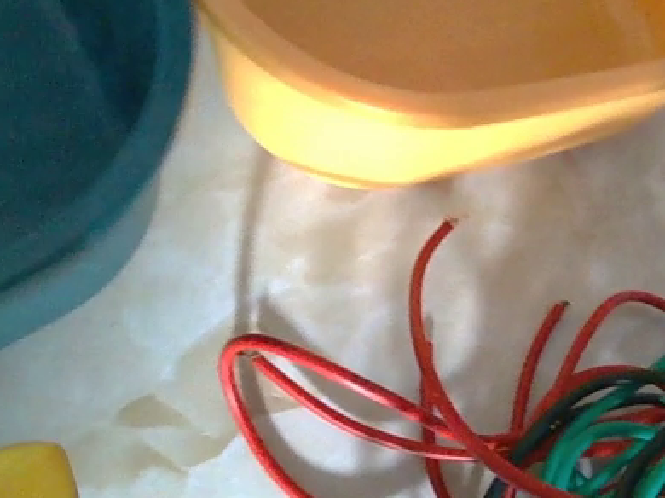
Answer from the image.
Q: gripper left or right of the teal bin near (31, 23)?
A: Right
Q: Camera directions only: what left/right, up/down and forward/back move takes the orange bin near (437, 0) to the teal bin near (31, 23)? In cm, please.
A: Left by 10.9 cm, down by 1.8 cm, back by 3.6 cm
